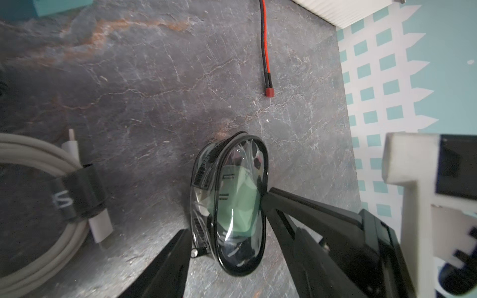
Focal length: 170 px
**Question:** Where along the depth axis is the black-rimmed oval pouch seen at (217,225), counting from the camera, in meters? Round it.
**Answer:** 0.12

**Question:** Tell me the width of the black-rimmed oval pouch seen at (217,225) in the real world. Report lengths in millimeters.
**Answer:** 59

